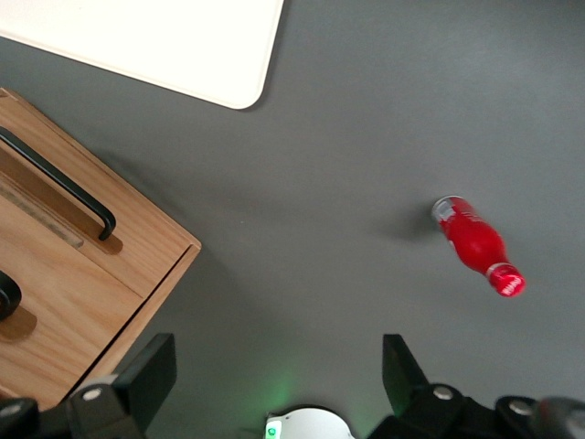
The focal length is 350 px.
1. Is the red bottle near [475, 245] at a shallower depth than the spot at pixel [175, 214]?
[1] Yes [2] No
[1]
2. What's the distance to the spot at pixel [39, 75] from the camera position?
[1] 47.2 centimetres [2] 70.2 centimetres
[1]
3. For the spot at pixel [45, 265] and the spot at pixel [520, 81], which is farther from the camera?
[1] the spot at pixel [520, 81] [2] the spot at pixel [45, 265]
[1]
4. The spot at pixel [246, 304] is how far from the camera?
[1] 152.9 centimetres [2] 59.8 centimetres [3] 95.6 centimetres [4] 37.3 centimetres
[2]
